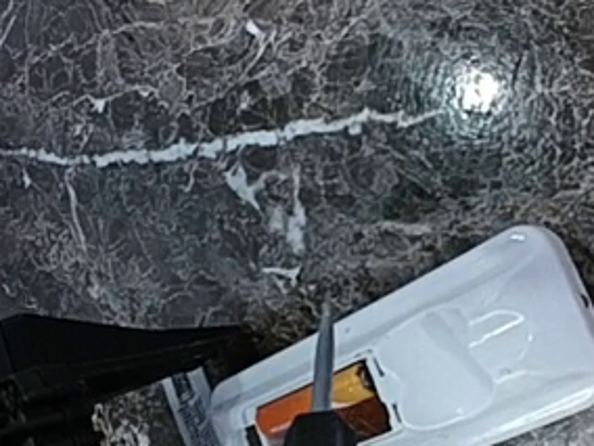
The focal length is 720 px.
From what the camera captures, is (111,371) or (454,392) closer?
(454,392)

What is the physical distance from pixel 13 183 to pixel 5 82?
2.29 inches

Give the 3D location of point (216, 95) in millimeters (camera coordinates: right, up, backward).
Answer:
(-30, 47, -260)

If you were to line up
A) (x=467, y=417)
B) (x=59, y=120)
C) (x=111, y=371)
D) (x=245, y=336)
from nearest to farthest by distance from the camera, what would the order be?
(x=467, y=417) → (x=111, y=371) → (x=245, y=336) → (x=59, y=120)

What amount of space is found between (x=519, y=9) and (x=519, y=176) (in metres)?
0.05

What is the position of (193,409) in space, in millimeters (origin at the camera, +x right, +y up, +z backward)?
(-39, -70, -260)

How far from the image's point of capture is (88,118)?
31.2cm

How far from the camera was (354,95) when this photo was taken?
0.22 m

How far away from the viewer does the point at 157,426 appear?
0.28m

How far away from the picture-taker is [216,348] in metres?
0.23

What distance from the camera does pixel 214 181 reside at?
0.854ft

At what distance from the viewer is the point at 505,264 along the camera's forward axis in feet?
0.57

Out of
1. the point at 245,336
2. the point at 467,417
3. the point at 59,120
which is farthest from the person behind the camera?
the point at 59,120

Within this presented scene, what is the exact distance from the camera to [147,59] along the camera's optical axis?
0.29 m

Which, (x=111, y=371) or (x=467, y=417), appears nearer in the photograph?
(x=467, y=417)

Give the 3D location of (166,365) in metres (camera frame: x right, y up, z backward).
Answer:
(-0.043, -0.046, -0.228)

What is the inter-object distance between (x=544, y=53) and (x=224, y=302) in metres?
0.14

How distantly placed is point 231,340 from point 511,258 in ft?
0.34

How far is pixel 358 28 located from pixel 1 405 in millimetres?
158

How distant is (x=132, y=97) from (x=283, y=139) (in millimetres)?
87

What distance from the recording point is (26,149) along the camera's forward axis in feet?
1.15

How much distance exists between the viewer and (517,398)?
17.0 centimetres

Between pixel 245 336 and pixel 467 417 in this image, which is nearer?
pixel 467 417
